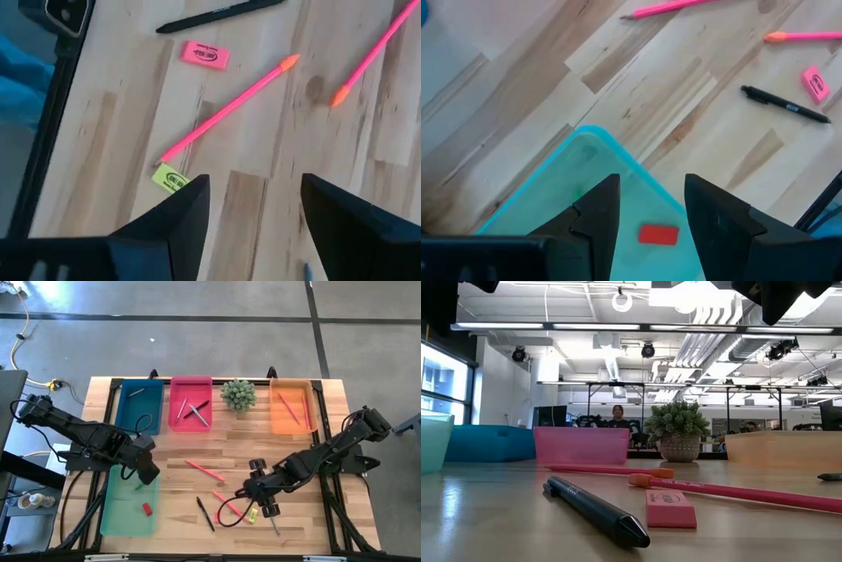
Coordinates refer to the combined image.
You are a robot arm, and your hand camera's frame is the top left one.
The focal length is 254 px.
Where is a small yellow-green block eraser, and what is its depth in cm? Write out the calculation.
Position in the image: (169, 178)
Edges: (163, 189), (176, 170)
Size in pixels = √((176 - 163)² + (189 - 170)²) = 23 px
Real size ≈ 2.1 cm
Distance from the camera = focal length × real size / size in pixels = 254 × 2.1 / 23 = 23.2 cm
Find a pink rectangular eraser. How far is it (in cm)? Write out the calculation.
Position in the image: (205, 53)
Edges: (181, 49), (227, 60)
Size in pixels = √((227 - 181)² + (60 - 49)²) = 47 px
Real size ≈ 5.1 cm
Distance from the camera = focal length × real size / size in pixels = 254 × 5.1 / 47 = 27.6 cm
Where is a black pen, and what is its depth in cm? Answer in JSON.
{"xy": [217, 14], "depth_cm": 26.5}
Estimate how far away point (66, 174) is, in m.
0.252
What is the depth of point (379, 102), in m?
0.261
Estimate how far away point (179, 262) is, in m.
0.066
